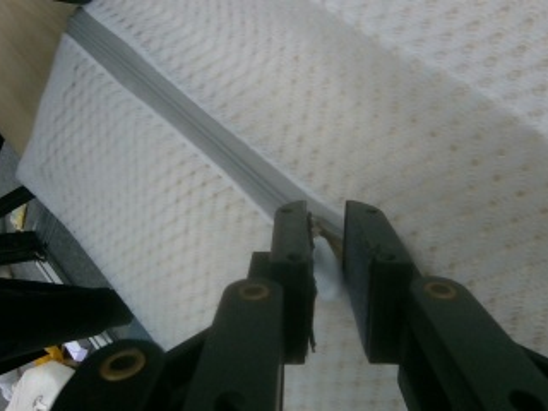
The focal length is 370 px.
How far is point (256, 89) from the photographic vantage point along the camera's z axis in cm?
14.0

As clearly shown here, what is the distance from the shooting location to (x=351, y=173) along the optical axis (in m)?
0.125

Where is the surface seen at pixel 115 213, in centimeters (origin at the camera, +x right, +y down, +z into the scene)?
(-7.3, 0.4, 17.6)

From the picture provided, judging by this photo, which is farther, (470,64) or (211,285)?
(211,285)

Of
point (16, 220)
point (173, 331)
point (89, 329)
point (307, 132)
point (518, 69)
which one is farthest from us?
point (16, 220)

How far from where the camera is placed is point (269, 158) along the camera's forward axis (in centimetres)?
13.8

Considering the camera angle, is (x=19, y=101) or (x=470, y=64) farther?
(x=19, y=101)

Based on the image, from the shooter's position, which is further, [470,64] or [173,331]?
[173,331]

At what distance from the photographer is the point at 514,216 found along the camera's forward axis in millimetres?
102

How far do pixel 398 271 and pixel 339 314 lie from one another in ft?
0.156

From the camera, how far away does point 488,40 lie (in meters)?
0.102

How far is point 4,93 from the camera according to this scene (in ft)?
0.751

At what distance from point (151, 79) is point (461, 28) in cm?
12.2

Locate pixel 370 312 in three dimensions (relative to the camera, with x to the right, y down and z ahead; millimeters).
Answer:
(19, 21, 71)

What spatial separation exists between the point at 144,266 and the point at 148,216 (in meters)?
0.022

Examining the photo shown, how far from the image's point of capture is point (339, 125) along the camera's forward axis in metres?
0.125

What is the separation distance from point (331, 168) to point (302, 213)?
0.039 meters

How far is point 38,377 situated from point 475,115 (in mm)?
1312

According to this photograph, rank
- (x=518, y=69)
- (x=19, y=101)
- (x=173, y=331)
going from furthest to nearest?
(x=19, y=101) > (x=173, y=331) > (x=518, y=69)

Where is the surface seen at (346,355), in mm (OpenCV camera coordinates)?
(25, 51, 126)

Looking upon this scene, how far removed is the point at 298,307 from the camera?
0.073 metres

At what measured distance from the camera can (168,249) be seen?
0.160 metres

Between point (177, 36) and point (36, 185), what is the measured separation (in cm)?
11.4
